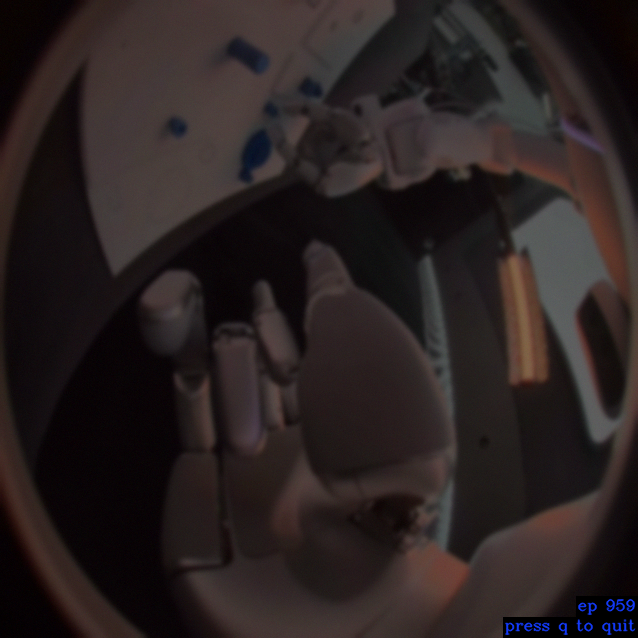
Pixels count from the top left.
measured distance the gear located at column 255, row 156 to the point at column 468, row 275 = 115 in
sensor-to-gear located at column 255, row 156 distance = 9 in
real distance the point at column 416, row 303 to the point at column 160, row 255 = 107 in
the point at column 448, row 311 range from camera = 82 in
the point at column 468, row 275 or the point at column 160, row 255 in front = the point at column 160, row 255
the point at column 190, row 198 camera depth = 8 in
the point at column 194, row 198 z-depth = 8 in
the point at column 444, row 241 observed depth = 103 in
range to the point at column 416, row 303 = 91 in
